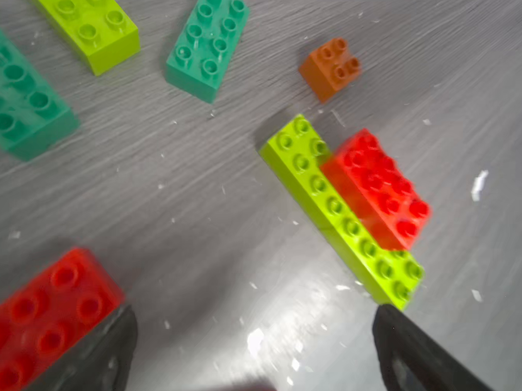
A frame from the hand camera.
<question>What distance along the pointing axis separates the jaws from the lime studded brick located at (388,273)?
A) 36 mm
B) 54 mm</question>
<answer>B)</answer>
<question>Tell me if the lime studded brick located at (388,273) is further right than the fingers.
A) No
B) Yes</question>
<answer>B)</answer>
